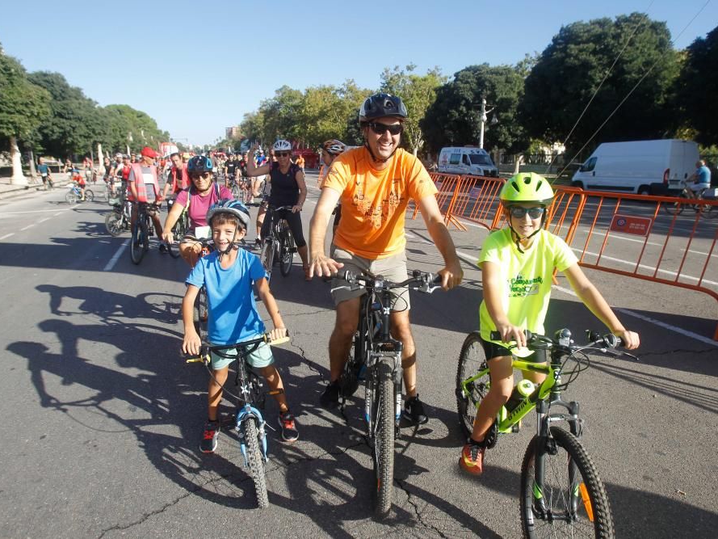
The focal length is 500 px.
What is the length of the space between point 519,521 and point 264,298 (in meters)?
1.87

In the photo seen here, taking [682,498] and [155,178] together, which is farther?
[155,178]

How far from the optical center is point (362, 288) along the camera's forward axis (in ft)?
10.2

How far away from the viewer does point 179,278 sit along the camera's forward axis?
8.00 metres

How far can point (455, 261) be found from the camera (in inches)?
112

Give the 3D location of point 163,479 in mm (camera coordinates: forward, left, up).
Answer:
(3037, 1172, -1261)

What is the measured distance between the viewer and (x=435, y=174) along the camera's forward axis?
16.4 meters

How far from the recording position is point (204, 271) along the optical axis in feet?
10.1

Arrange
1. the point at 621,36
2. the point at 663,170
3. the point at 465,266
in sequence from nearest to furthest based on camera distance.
the point at 465,266
the point at 663,170
the point at 621,36

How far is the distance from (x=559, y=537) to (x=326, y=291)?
518 cm

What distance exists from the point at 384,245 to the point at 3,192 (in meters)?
32.4

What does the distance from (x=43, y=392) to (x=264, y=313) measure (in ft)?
8.11

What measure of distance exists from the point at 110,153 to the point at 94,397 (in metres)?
83.8

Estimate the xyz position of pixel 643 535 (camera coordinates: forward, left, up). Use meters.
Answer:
(2.53, -1.46, -1.36)

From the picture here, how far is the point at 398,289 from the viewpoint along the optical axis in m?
3.09

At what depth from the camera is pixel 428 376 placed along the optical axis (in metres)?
4.33

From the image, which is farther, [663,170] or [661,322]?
[663,170]

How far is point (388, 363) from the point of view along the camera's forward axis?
2.71 meters

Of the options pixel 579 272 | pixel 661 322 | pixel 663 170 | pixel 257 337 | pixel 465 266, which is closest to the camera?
pixel 579 272

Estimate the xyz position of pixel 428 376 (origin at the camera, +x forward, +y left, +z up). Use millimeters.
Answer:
(4332, -606, -934)

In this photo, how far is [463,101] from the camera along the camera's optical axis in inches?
1763

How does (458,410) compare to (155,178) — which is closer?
(458,410)

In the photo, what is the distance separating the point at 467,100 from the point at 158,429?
150 ft
